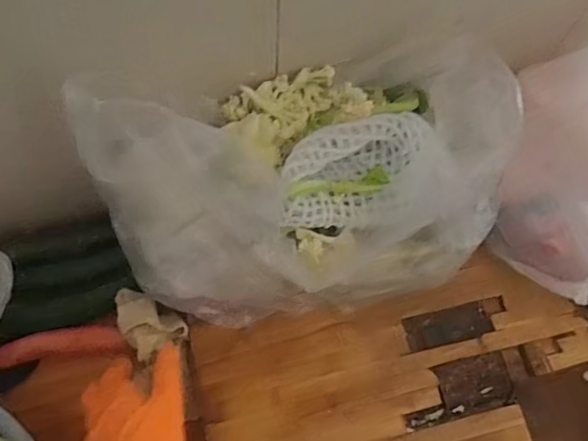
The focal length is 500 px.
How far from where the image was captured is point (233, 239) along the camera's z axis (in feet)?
1.58

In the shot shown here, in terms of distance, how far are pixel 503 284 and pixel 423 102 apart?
10.10 inches

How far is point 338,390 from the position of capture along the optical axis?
0.56 meters

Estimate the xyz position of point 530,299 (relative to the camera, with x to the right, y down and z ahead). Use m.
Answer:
(0.295, 0.099, 0.627)

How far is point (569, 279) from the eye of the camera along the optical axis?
0.54 meters

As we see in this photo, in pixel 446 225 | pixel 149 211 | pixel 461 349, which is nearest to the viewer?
pixel 149 211

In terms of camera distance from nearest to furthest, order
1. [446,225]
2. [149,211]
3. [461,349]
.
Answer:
[149,211], [446,225], [461,349]

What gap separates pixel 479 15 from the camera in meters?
0.65

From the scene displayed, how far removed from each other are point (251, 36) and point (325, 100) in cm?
27.2

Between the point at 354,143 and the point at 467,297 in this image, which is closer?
the point at 354,143

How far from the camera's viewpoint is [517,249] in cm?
59.0

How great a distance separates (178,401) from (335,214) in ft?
0.80

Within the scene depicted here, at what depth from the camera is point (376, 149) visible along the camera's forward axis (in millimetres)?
550

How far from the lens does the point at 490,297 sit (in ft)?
2.04

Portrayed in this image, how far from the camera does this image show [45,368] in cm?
59.6

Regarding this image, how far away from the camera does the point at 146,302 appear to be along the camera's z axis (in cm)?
59.2

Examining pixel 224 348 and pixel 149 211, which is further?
pixel 224 348

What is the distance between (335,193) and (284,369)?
21.0cm

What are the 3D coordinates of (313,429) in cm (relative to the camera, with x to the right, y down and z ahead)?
(2.1, 22.9, 55.0)

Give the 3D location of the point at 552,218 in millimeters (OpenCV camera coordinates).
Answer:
(279, -2, 543)

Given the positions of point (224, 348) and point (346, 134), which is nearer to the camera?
point (346, 134)

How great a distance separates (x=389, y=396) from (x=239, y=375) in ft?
0.56

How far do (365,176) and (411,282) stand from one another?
131mm
